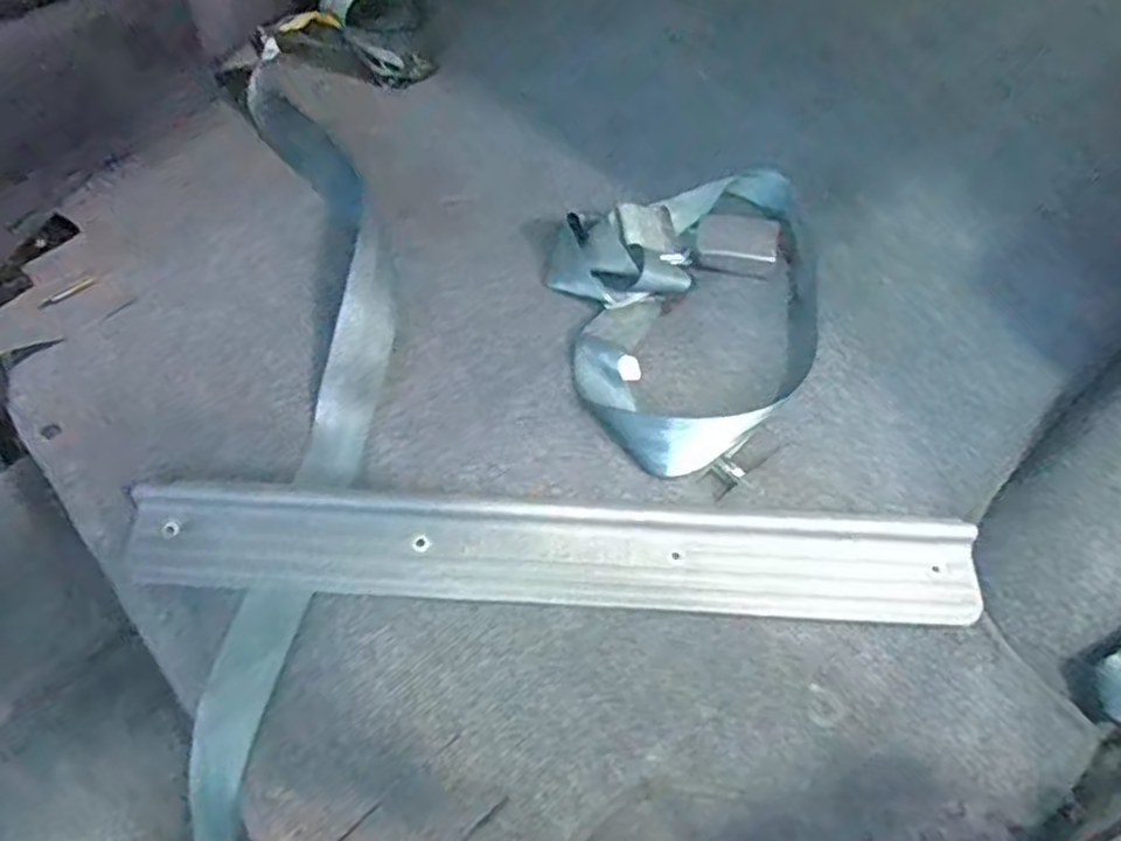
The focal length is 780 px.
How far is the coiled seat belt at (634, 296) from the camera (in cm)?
66.9
